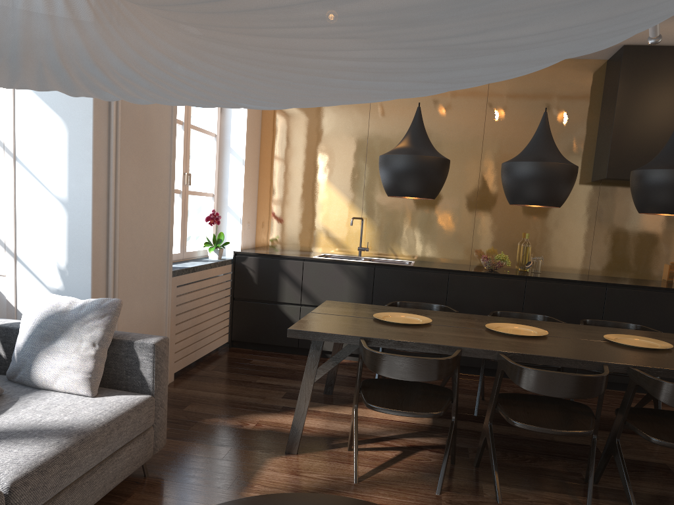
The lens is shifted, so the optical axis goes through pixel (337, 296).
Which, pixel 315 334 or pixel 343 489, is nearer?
pixel 343 489

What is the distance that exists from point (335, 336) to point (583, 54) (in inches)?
94.9

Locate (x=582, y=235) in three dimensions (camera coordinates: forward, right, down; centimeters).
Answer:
(534, 226, -56)

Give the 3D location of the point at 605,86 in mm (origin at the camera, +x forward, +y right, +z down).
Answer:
(5104, 2352, -1841)

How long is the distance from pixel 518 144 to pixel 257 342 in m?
3.00

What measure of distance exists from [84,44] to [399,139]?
505cm

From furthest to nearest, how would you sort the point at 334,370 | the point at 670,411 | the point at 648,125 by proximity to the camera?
the point at 648,125 > the point at 334,370 > the point at 670,411

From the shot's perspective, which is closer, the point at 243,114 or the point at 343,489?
the point at 343,489

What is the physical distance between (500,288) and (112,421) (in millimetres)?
3410

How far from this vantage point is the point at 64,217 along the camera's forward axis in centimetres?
309

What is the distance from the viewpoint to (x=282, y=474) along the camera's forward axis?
288cm

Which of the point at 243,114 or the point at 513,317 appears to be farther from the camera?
the point at 243,114

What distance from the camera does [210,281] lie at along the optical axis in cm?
475

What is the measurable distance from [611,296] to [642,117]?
4.83 ft

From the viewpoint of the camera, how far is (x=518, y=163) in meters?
3.14

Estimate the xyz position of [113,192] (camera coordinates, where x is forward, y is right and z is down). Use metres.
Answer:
(3.17, -1.22, -0.56)

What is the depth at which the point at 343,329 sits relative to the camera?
10.2ft

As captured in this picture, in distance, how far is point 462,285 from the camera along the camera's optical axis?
16.0 feet

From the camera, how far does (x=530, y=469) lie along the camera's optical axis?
3136 millimetres

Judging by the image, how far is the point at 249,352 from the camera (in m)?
5.20

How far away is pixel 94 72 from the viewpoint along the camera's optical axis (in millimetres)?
734

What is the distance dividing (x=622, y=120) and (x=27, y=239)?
4.44m

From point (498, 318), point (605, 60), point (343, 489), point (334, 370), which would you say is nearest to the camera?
point (343, 489)
